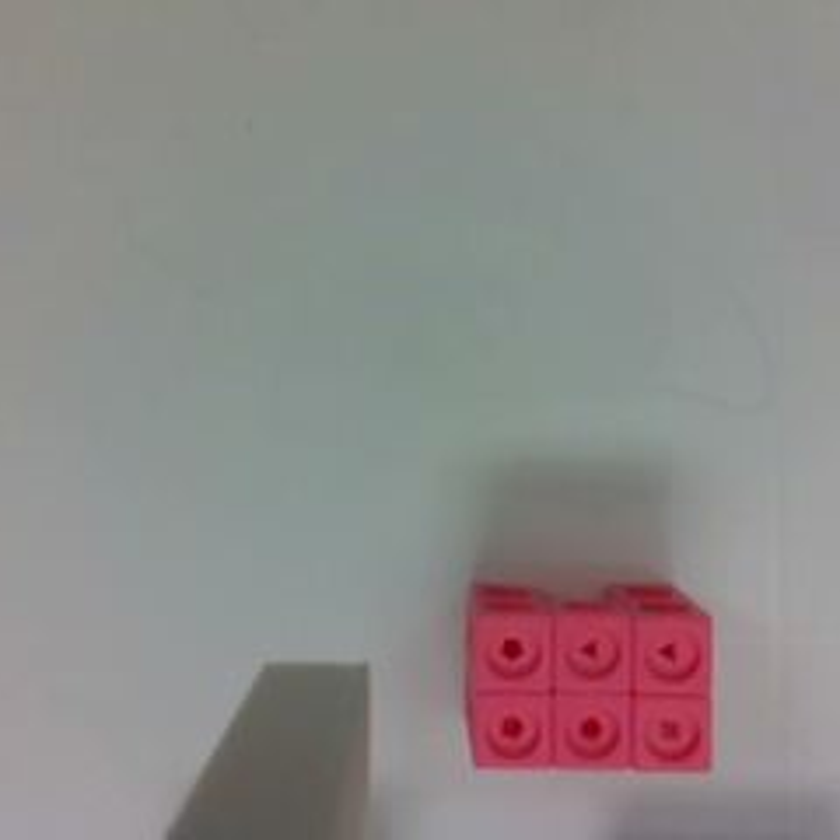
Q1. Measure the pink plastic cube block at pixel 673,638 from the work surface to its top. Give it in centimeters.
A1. The pink plastic cube block at pixel 673,638 rises 3.8 centimeters from the work surface.

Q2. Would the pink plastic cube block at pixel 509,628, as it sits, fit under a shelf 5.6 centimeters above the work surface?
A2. yes

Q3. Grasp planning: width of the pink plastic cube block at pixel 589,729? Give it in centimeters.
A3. Side to side, the width of the pink plastic cube block at pixel 589,729 is about 1.8 centimeters.

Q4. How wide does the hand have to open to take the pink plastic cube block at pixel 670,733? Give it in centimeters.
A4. In reality, the pink plastic cube block at pixel 670,733 is 1.9 centimeters wide.

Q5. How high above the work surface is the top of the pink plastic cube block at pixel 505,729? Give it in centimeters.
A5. The top of the pink plastic cube block at pixel 505,729 is 3.9 centimeters above the work surface.

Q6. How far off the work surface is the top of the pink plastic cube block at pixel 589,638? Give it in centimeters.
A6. The top of the pink plastic cube block at pixel 589,638 is 3.8 centimeters above the work surface.

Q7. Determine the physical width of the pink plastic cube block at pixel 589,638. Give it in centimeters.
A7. The real-world width of the pink plastic cube block at pixel 589,638 is close to 1.8 centimeters.

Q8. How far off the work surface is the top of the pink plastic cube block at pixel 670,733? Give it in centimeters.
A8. Measured up from the work surface, the highest point of the pink plastic cube block at pixel 670,733 is at 3.9 centimeters.

